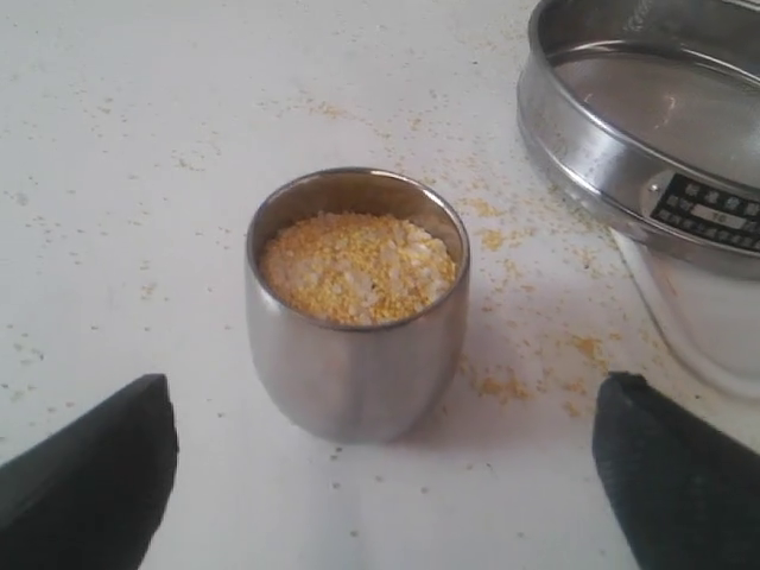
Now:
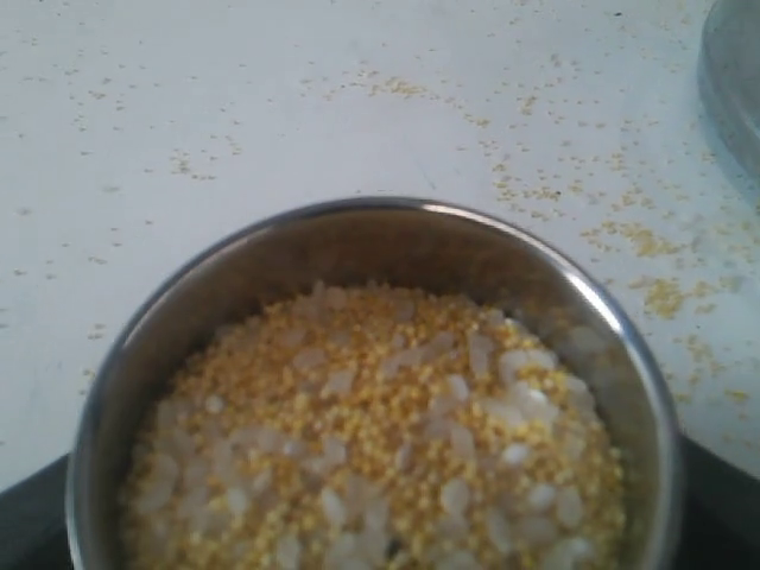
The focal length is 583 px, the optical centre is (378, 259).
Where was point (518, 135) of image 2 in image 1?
[409, 144]
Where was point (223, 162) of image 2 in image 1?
[211, 159]
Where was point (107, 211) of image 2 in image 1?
[134, 192]
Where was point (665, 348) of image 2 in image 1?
[490, 265]
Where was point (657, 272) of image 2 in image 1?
[489, 225]
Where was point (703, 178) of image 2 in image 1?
[520, 172]
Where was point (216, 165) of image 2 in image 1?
[206, 162]
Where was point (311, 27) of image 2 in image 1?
[260, 63]
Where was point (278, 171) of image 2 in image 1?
[250, 166]
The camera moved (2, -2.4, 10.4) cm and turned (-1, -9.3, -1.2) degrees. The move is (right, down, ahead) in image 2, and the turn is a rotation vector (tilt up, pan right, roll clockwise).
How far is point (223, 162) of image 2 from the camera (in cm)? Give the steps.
Same point in image 1: (211, 159)
Lens distortion: small
Corrected for the turn = (211, 159) rotated by (1, 9.3, 1.2) degrees = (311, 149)
Shift in x = 311 - 223 = 88 px
Pixels from centre = 311 - 378 = -67 px
Depth = (focal length · move right - pixels from centre · move ahead) / shift = (583 · 2 - (-67) · 10.4) / 88 = (1166 - (-696.8)) / 88 = 1862.8 / 88 = 21.2 cm
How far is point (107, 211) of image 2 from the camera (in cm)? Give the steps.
Same point in image 1: (134, 192)
Lens distortion: small
Corrected for the turn = (134, 192) rotated by (1, 9.3, 1.2) degrees = (240, 181)
Shift in x = 240 - 107 = 133 px
Pixels from centre = 240 - 378 = -138 px
Depth = (focal length · move right - pixels from centre · move ahead) / shift = (583 · 2 - (-138) · 10.4) / 133 = (1166 - (-1435.2)) / 133 = 2601.2 / 133 = 19.6 cm
